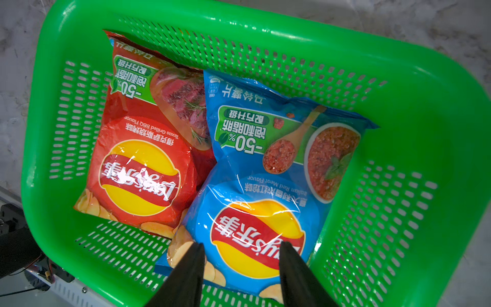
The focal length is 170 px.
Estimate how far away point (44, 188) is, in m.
0.193
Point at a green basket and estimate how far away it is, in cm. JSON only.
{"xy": [415, 193], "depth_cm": 12.9}
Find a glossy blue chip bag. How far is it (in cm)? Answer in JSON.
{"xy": [285, 143], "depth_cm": 14.3}
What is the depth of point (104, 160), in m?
0.177
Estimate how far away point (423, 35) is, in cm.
17.9
